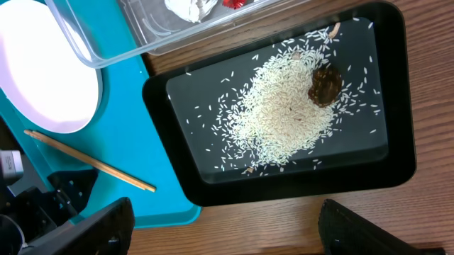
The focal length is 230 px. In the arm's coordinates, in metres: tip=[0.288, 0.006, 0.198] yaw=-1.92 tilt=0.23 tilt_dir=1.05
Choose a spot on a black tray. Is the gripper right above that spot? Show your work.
Black tray: at (372, 163)
Going straight down, the gripper lands at: (264, 93)
Error right in the image ≈ 0.136 m
Error up in the image ≈ -0.078 m
Image right, in the arm's axes = (cos(yaw), sin(yaw)) = (cos(-1.92), sin(-1.92)) = (-0.342, -0.940)
Image up, in the arm's axes = (-sin(yaw), cos(yaw)) = (0.940, -0.342)
Move = error right * image right + error up * image up = 0.136 * (-0.342, -0.940) + (-0.078) * (0.940, -0.342) = (-0.120, -0.101) m
Target = tip + move = (0.288, 0.006) + (-0.120, -0.101) = (0.168, -0.095) m
Length of the move = sqrt((-0.120)^2 + (-0.101)^2) = 0.157 m
Lined up (within 0.02 m)? 0.157 >= 0.02, so no
